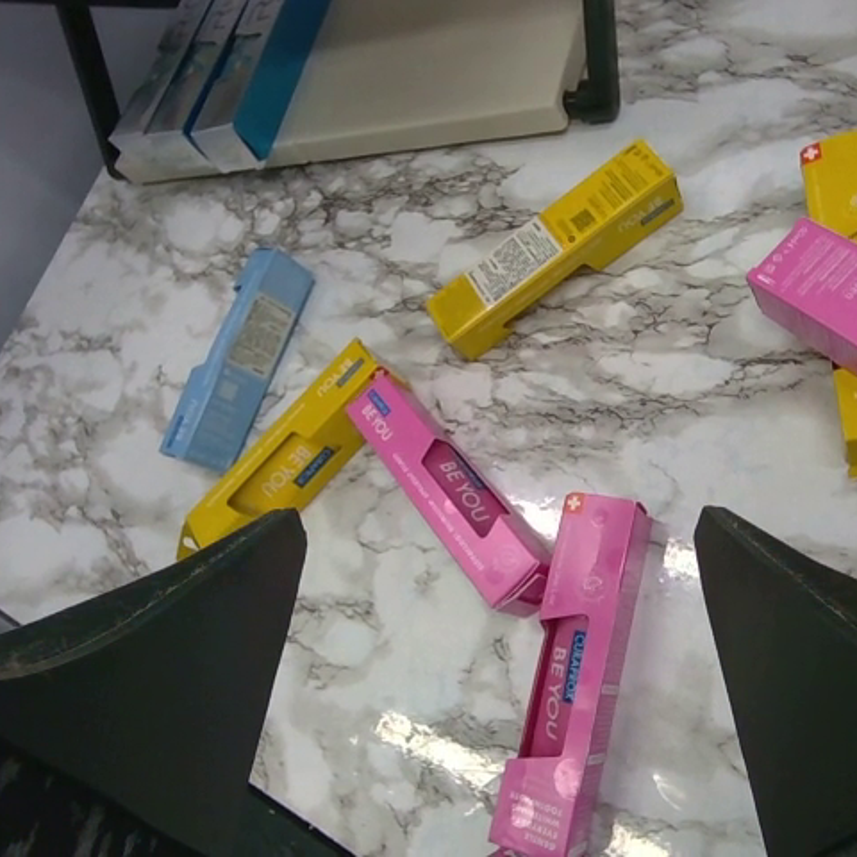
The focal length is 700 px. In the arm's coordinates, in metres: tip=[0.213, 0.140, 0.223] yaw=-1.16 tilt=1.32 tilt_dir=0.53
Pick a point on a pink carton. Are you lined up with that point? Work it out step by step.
Pink carton: pixel (574, 670)
Where the gripper would land if lowered straight down: (697, 644)
Error right in the picture ≈ -0.051 m
Error up in the picture ≈ -0.012 m
Picture right, in the arm's axes = (cos(yaw), sin(yaw)) = (cos(-1.16), sin(-1.16)) = (0.399, -0.917)
Picture up, in the arm's axes = (-sin(yaw), cos(yaw)) = (0.917, 0.399)
Move = error right × picture right + error up × picture up = -0.051 × (0.399, -0.917) + (-0.012) × (0.917, 0.399) = (-0.031, 0.042) m
New position = tip + move = (0.213, 0.140) + (-0.031, 0.042) = (0.182, 0.182) m
Distance to move = √((-0.031)² + 0.042²) = 0.052 m
Lined up (within 0.02 m)? 0.052 ≥ 0.02, so no
